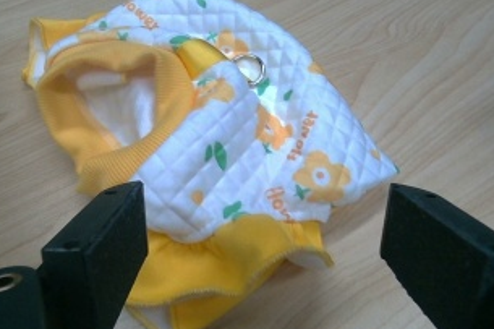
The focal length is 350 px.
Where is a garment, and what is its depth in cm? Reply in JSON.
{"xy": [250, 153], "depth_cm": 18.0}
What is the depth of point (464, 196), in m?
0.203
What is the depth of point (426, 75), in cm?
25.6
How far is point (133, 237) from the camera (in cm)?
9.1
